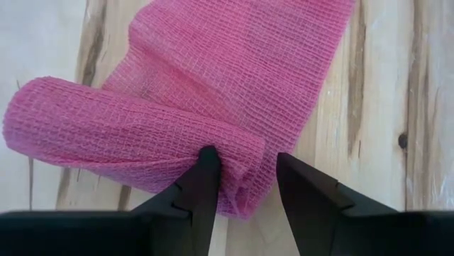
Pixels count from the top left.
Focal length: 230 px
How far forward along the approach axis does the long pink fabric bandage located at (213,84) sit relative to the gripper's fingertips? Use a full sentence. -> The gripper's remaining advance to be level with the long pink fabric bandage located at (213,84) is 2.4 centimeters.
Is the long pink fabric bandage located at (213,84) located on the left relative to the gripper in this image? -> yep
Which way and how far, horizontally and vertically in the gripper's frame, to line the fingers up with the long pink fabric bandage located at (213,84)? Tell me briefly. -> Go 1.7 centimeters left and 3.4 centimeters up.
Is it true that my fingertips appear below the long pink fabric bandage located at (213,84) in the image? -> Yep.
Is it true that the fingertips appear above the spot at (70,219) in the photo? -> Yep.
